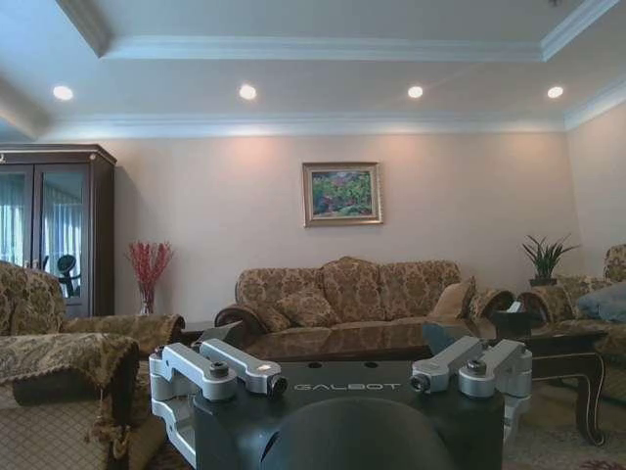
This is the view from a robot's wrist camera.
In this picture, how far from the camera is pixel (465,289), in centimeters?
309 cm.
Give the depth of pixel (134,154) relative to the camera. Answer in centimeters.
368 cm.
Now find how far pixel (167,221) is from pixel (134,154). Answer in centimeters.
74 cm.
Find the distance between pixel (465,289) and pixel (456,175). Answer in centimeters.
145 cm.
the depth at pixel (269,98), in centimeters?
353 cm.
